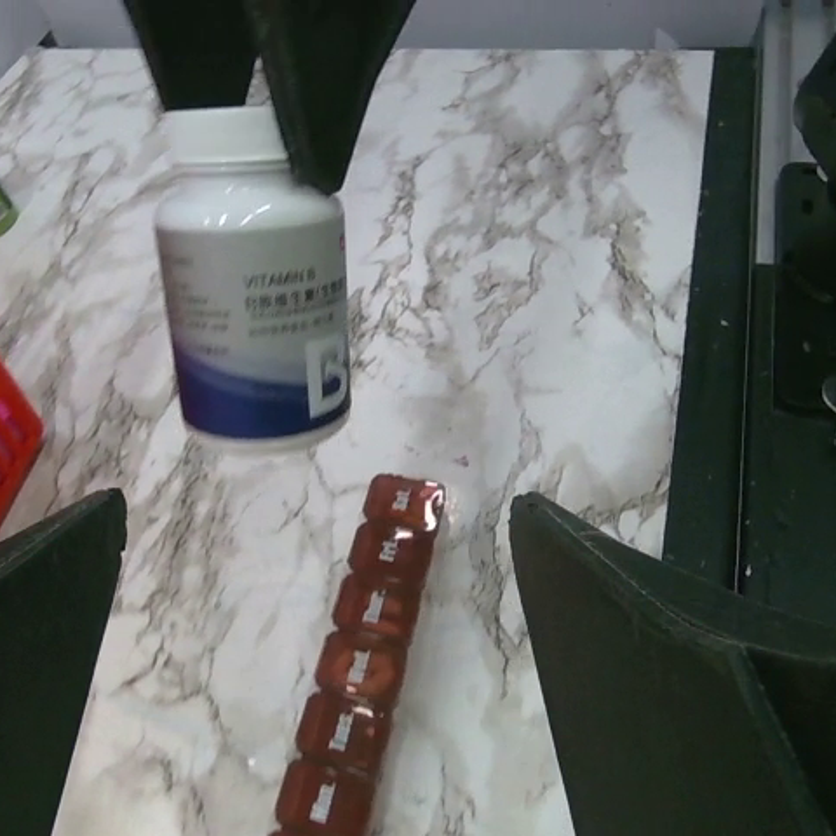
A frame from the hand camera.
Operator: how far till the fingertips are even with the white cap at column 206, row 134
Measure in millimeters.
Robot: 72 mm
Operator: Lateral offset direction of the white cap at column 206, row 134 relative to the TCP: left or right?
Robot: left
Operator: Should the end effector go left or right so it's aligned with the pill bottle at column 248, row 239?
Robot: left
